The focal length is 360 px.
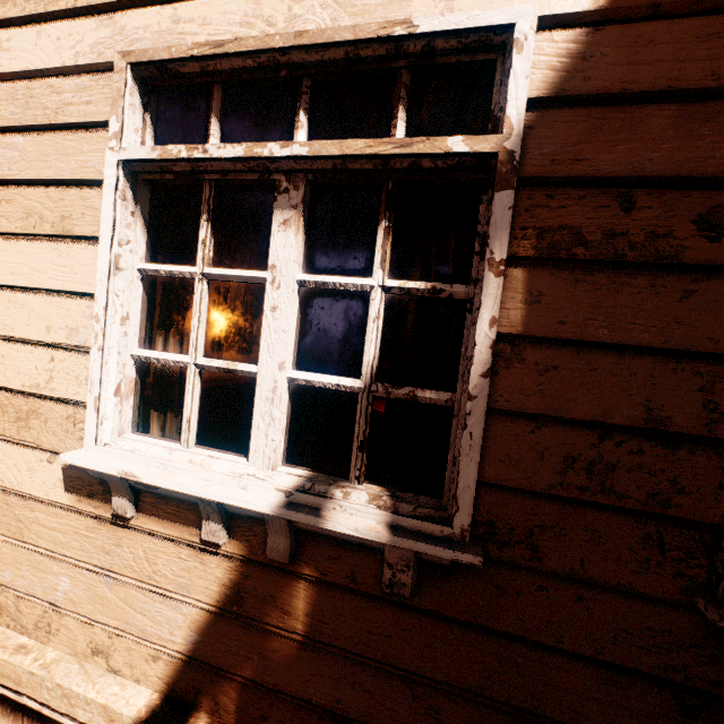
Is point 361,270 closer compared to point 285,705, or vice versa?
point 285,705

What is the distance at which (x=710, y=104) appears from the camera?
0.90 m

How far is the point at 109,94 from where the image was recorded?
4.47 ft

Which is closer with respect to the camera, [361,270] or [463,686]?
[463,686]

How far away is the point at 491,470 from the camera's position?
1.04 meters

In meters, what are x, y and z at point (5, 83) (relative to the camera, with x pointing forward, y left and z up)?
(1.51, 1.48, 1.16)

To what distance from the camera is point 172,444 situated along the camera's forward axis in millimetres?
1401

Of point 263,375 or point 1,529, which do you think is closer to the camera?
point 263,375

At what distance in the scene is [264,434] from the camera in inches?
49.9

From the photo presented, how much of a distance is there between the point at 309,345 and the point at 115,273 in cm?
505

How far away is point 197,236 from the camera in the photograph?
4.80 ft

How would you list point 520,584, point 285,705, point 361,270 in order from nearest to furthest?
point 520,584, point 285,705, point 361,270

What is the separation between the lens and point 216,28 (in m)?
1.24

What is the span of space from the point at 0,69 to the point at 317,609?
2435 millimetres

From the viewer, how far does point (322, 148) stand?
3.63 ft

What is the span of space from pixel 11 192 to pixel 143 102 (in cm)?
70

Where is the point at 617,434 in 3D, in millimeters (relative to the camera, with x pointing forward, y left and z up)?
(970, -684, -196)

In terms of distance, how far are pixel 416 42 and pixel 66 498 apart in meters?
2.04

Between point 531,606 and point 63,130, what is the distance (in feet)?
7.69

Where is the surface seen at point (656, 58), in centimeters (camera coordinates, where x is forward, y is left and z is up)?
(92, -75, 77)

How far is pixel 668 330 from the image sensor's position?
3.03 ft

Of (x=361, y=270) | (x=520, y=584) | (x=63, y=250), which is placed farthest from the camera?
(x=361, y=270)

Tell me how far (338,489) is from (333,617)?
417mm
